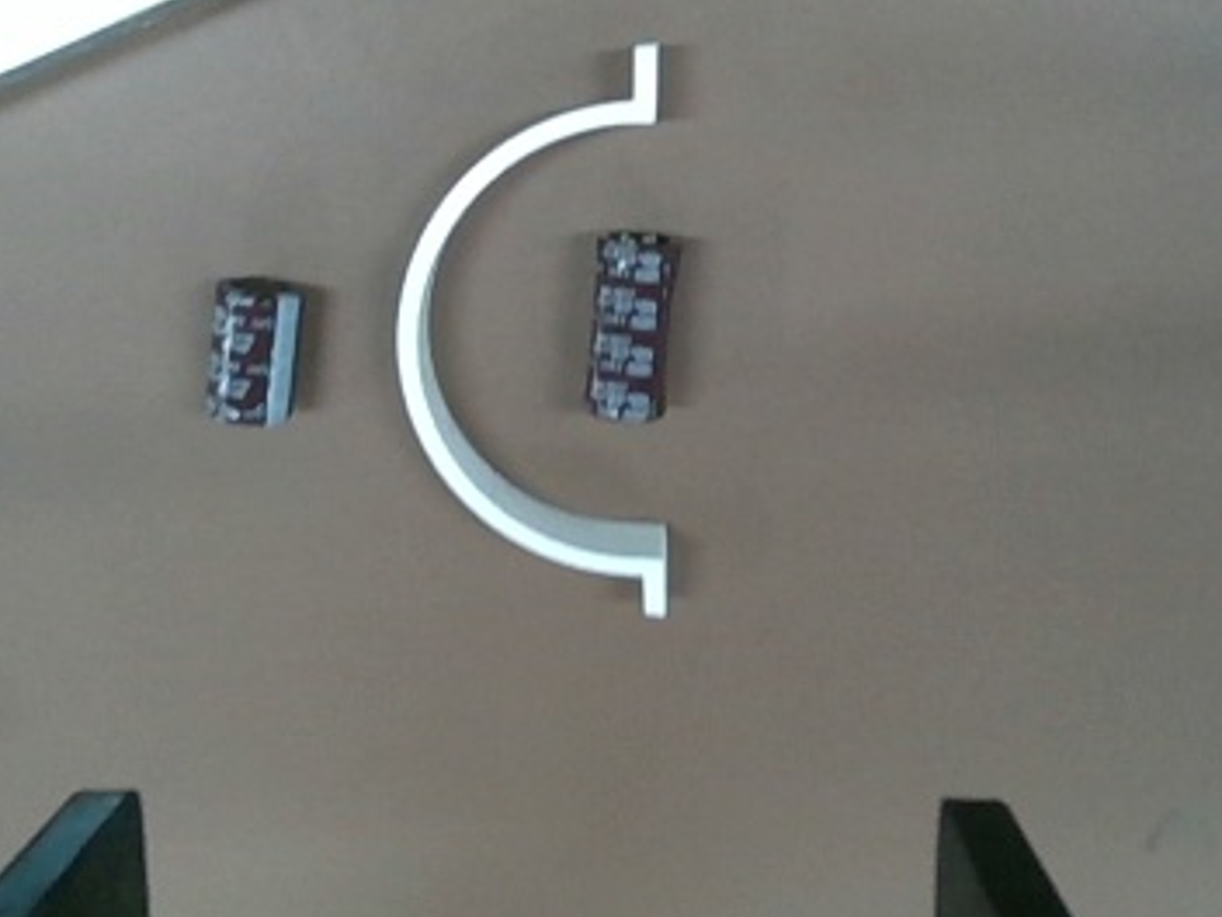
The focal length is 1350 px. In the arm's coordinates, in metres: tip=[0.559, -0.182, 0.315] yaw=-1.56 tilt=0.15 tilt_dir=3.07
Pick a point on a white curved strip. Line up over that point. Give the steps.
White curved strip: at (581, 540)
Spot straight below the gripper: (605, 342)
Gap right in the picture ≈ -0.011 m
Gap up in the picture ≈ -0.076 m
Picture right, in the arm's axes = (cos(yaw), sin(yaw)) = (cos(-1.56), sin(-1.56)) = (0.011, -1.000)
Picture up, in the arm's axes = (-sin(yaw), cos(yaw)) = (1.000, 0.011)
Move = gap right · picture right + gap up · picture up = -0.011 · (0.011, -1.000) + (-0.076) · (1.000, 0.011) = (-0.076, 0.010) m
Target = tip + move = (0.559, -0.182) + (-0.076, 0.010) = (0.483, -0.172) m
Distance to move = √((-0.076)² + 0.010²) = 0.077 m
Already lined up (within 0.02 m)? 0.077 ≥ 0.02, so no
